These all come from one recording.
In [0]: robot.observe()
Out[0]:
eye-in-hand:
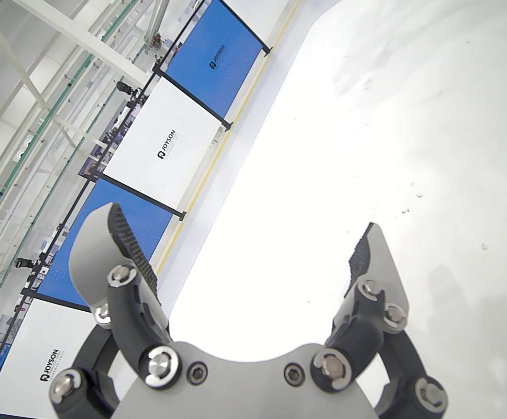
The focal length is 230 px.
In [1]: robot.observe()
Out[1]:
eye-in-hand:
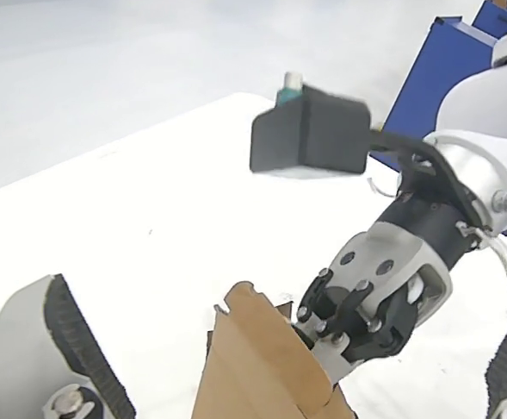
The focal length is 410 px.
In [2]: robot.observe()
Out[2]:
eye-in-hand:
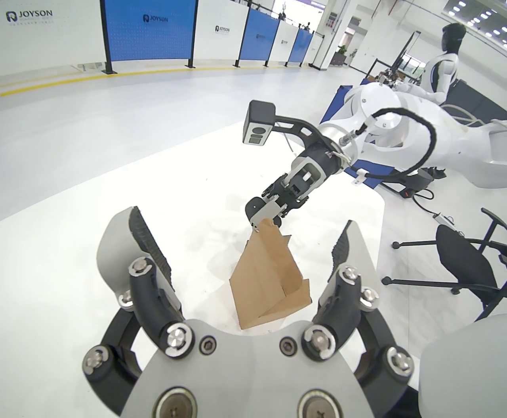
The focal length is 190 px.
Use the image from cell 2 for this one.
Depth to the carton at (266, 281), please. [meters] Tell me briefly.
Around 0.20 metres.

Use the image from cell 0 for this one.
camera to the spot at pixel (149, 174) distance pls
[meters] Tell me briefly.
Around 2.76 metres.

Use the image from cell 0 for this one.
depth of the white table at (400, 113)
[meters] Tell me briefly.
Roughly 0.31 metres.

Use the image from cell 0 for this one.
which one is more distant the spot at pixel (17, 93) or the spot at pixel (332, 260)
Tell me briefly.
The spot at pixel (17, 93) is further.

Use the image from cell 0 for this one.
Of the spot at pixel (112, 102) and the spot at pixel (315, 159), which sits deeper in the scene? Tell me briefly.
The spot at pixel (112, 102) is the more distant one.

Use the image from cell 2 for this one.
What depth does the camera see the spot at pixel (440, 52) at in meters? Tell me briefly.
The camera is 4.03 metres from the spot at pixel (440, 52).

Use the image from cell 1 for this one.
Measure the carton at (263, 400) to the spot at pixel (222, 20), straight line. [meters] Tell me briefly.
Roughly 3.46 metres in a straight line.

